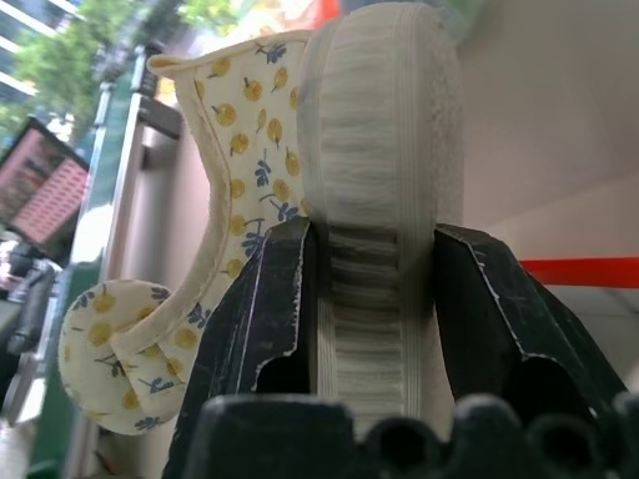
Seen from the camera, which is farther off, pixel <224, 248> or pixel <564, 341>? pixel <224, 248>
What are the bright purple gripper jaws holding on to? The gripper jaws are black, not purple, and they are holding a cream item with a ribbed side.
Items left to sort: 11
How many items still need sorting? There are 11 items left to sort.
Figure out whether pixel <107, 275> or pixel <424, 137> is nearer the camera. pixel <424, 137>
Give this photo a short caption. Gripper holding a patterned cream fabric item
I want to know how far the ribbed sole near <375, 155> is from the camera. 0.085 metres
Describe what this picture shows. A black gripper pinches a soft, cream, shoe-like item with a ribbed side and a yellow and blue print, with a pale surface and some blurry greenery behind it.
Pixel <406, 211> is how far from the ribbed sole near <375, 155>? 0.011 metres
